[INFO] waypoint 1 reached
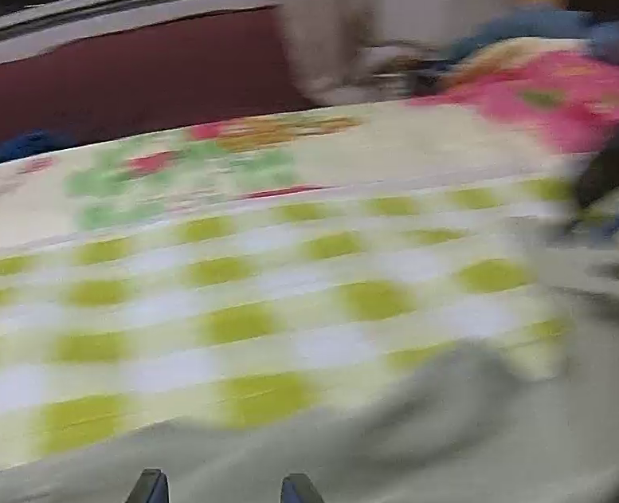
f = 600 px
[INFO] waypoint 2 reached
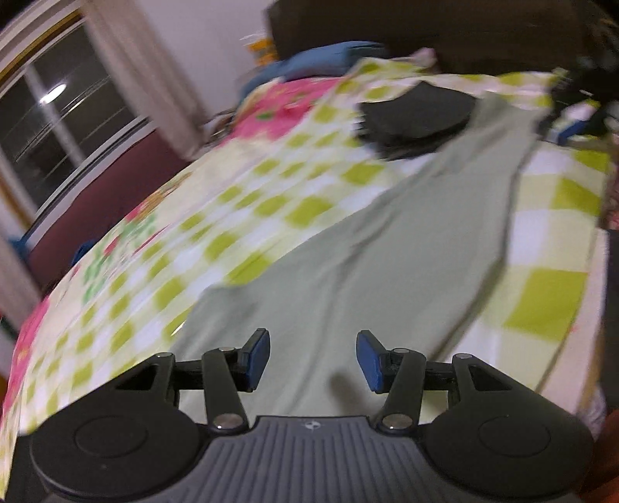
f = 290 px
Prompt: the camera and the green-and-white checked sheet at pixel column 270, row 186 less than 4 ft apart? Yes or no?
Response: Yes.

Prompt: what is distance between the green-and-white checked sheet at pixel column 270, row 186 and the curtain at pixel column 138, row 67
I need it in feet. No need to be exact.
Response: 6

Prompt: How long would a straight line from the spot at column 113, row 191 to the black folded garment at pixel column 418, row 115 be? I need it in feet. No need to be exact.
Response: 7

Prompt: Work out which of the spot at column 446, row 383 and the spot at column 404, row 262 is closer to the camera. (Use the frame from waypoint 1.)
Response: spot at column 446, row 383

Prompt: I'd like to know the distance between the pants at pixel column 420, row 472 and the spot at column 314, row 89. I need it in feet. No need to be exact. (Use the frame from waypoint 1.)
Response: 7

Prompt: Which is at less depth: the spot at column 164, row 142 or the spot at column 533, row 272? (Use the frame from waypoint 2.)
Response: spot at column 533, row 272

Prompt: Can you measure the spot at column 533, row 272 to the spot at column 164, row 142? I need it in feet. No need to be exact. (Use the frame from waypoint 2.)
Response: 7

